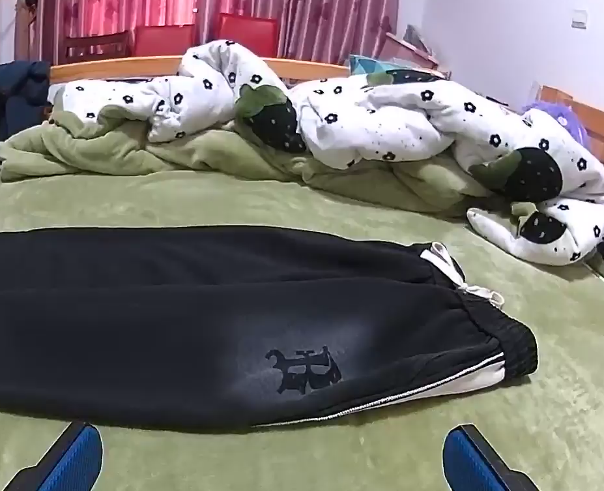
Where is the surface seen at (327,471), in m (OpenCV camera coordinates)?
(0.023, 0.177, 0.282)

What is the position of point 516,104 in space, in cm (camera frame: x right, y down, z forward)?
(96.1, -66.7, 155.4)

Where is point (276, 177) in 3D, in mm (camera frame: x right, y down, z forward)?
(-54, -152, 880)

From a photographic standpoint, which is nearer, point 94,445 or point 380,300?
point 94,445

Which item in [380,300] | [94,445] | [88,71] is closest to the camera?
[94,445]

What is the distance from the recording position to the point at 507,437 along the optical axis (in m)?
0.325

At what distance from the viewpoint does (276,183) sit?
86.7 centimetres

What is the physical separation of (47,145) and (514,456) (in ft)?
3.434

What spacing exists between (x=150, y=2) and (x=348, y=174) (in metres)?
2.045

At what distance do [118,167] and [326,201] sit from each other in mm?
467

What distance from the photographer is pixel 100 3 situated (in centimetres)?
191.3

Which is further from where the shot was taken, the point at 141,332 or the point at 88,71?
the point at 88,71

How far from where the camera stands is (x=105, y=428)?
11.04 inches

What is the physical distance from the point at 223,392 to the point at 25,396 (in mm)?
185

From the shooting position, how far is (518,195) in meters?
0.756

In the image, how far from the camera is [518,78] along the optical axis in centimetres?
153.3

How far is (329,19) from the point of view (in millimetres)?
2301

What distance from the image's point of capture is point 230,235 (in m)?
0.593

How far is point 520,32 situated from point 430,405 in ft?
6.167

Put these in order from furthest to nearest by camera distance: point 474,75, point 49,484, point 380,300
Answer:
point 474,75 → point 380,300 → point 49,484

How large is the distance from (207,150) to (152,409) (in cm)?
65.8

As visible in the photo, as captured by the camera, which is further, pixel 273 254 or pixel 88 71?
pixel 88 71

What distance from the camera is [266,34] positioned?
212.5cm
